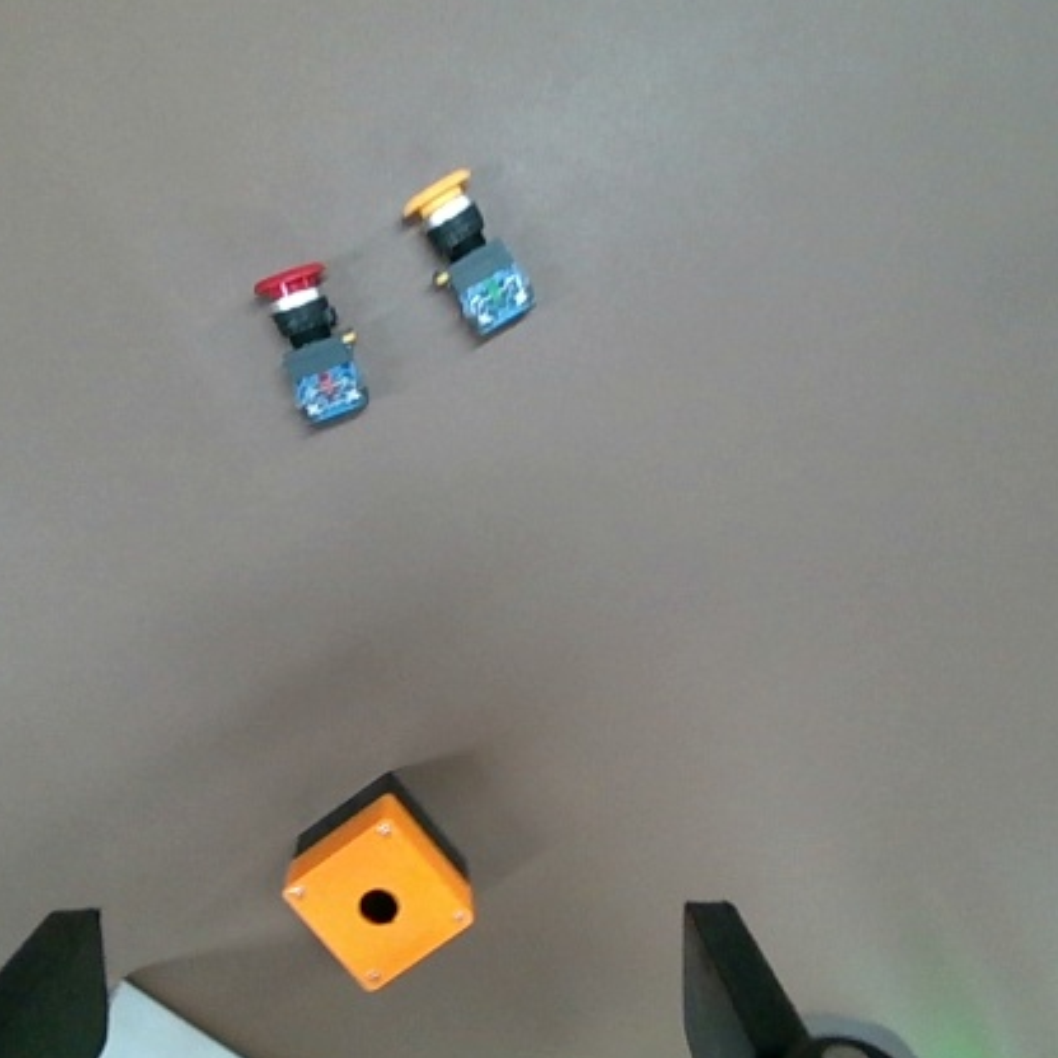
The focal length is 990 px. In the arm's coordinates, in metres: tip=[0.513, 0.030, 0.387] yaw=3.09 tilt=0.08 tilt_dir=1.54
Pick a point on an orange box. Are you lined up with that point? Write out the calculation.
Orange box: at (377, 881)
Where the gripper would land: (430, 540)
Error right in the image: about -0.030 m
Error up in the image: about -0.172 m
Image right, in the arm's axes = (cos(yaw), sin(yaw)) = (cos(3.09), sin(3.09)) = (-0.999, 0.052)
Image up, in the arm's axes = (-sin(yaw), cos(yaw)) = (-0.052, -0.999)
Move = error right * image right + error up * image up = -0.030 * (-0.999, 0.052) + (-0.172) * (-0.052, -0.999) = (0.039, 0.170) m
Goal = tip + move = (0.513, 0.030) + (0.039, 0.170) = (0.552, 0.200) m
Length of the move = sqrt(0.039^2 + 0.170^2) = 0.174 m
Lined up (within 0.02 m)? 0.174 >= 0.02, so no
